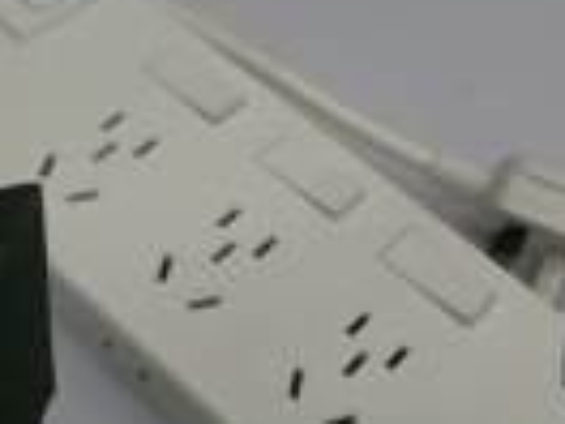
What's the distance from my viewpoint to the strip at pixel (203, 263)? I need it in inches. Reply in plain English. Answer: The range from the camera to the strip at pixel (203, 263) is 9.4 in.
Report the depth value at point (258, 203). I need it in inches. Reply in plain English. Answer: Point (258, 203) lies at roughly 9.9 in from the camera.
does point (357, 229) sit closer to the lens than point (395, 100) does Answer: yes
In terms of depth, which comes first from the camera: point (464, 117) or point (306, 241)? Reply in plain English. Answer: Between point (464, 117) and point (306, 241), the one closer to the camera is point (306, 241).
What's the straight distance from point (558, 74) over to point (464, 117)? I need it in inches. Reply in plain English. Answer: In the real scene, point (558, 74) and point (464, 117) are separated by 1.7 in, point to point.
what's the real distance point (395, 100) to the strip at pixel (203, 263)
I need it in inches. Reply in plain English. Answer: In the real scene, point (395, 100) and the strip at pixel (203, 263) are separated by 4.3 in, point to point.
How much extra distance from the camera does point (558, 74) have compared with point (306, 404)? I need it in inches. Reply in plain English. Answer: In this image, point (558, 74) is behind point (306, 404) by roughly 4.4 in.
